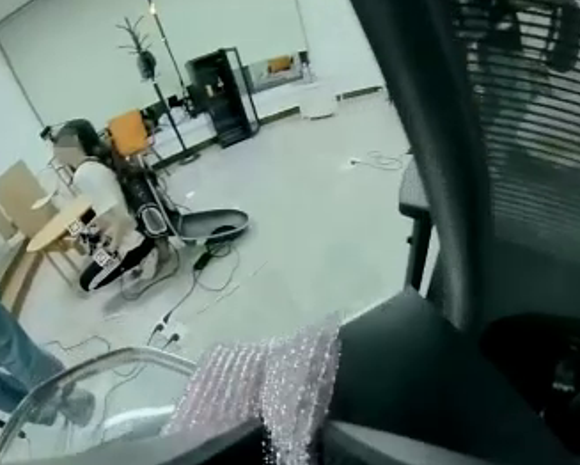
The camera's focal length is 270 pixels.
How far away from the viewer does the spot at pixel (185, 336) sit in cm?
113
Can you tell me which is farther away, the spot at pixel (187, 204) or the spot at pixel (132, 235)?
spot at pixel (187, 204)
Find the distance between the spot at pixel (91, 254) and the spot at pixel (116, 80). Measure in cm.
264
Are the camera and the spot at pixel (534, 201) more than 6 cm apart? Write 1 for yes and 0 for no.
1
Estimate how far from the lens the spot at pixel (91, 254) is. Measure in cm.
112
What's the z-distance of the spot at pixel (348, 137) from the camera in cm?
251
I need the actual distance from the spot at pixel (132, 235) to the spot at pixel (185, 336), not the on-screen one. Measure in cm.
60
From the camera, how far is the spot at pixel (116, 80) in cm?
267
